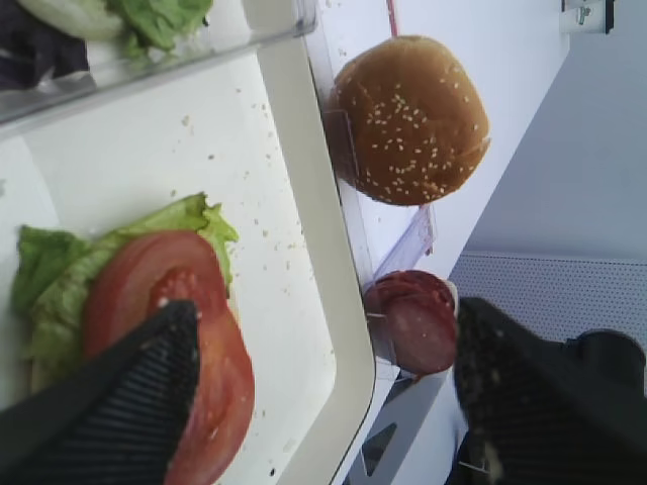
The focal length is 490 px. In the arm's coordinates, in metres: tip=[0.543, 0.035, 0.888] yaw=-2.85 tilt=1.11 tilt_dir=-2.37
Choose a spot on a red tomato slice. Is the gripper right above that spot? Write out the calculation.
Red tomato slice: pixel (169, 265)
Spot straight below the gripper: (74, 310)
Error right in the picture ≈ 0.011 m
Error up in the picture ≈ 0.016 m
Picture right, in the arm's axes = (cos(yaw), sin(yaw)) = (cos(-2.85), sin(-2.85)) = (-0.958, -0.287)
Picture up, in the arm's axes = (-sin(yaw), cos(yaw)) = (0.287, -0.958)
Move = error right · picture right + error up · picture up = 0.011 · (-0.958, -0.287) + 0.016 · (0.287, -0.958) = (-0.006, -0.018) m
New position = tip + move = (0.543, 0.035) + (-0.006, -0.018) = (0.537, 0.017) m
Length of the move = √((-0.006)² + (-0.018)²) = 0.019 m
Lined up (within 0.02 m)? 0.019 < 0.02, so yes
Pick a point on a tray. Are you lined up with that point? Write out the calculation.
Tray: pixel (86, 172)
Spot straight below the gripper: (74, 310)
Error right in the picture ≈ 0.002 m
Error up in the picture ≈ 0.048 m
Picture right, in the arm's axes = (cos(yaw), sin(yaw)) = (cos(-2.85), sin(-2.85)) = (-0.958, -0.287)
Picture up, in the arm's axes = (-sin(yaw), cos(yaw)) = (0.287, -0.958)
Move = error right · picture right + error up · picture up = 0.002 · (-0.958, -0.287) + 0.048 · (0.287, -0.958) = (0.012, -0.047) m
New position = tip + move = (0.543, 0.035) + (0.012, -0.047) = (0.555, -0.012) m
Length of the move = √(0.012² + (-0.047)²) = 0.049 m
Lined up (within 0.02 m)? 0.049 ≥ 0.02, so no
